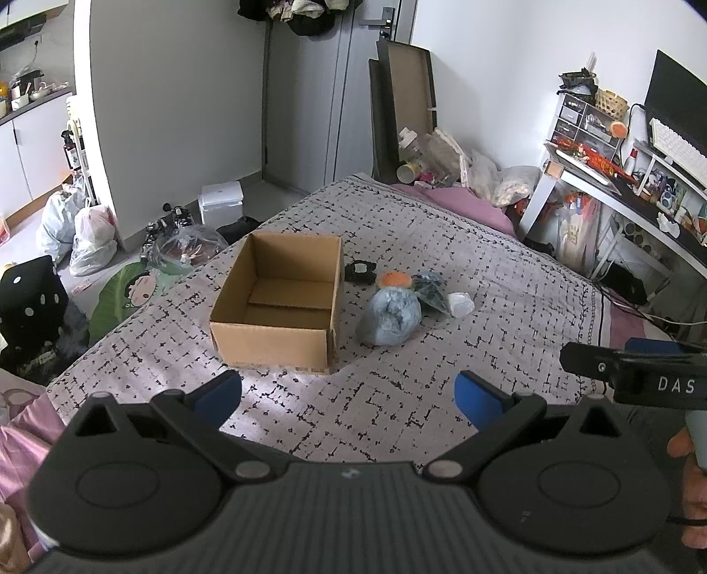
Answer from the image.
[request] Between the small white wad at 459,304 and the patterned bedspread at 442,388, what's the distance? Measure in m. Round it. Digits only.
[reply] 0.16
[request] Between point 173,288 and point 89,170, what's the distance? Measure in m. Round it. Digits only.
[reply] 1.18
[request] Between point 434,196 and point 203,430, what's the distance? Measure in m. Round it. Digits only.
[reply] 0.91
